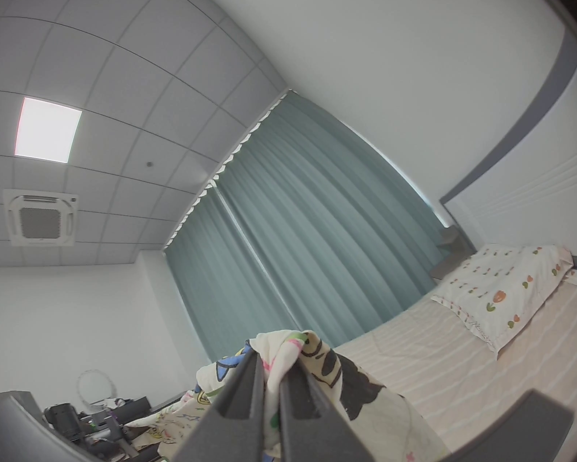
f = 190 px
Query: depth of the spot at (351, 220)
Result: 1.67 meters.
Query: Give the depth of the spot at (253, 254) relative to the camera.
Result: Looks like 2.09 meters.
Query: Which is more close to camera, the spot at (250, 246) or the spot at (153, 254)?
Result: The spot at (250, 246), it seems.
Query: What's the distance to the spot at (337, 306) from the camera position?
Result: It's 1.63 meters away.
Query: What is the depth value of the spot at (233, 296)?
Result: Roughly 2.17 meters.
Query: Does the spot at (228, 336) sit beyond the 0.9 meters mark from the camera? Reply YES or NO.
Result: YES.
